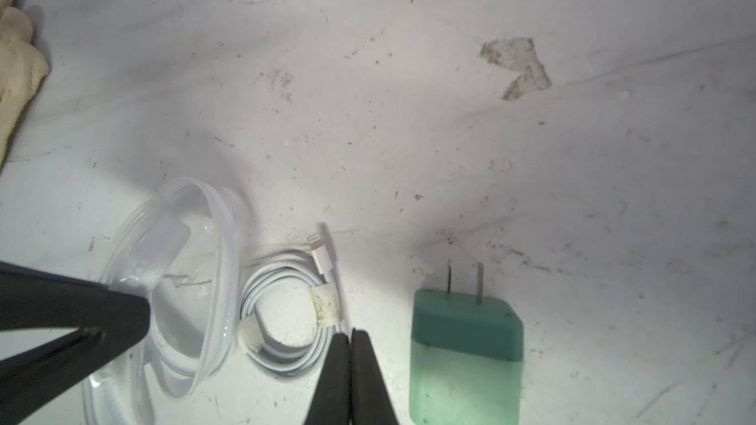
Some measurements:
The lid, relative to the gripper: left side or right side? left
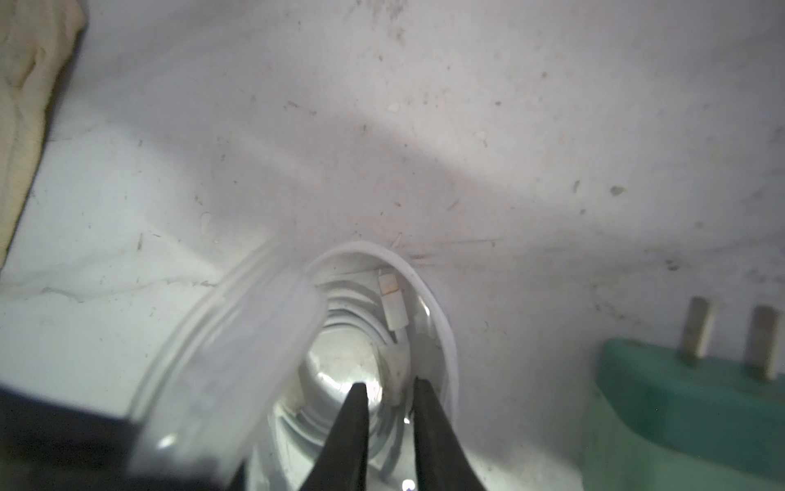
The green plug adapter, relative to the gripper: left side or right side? right
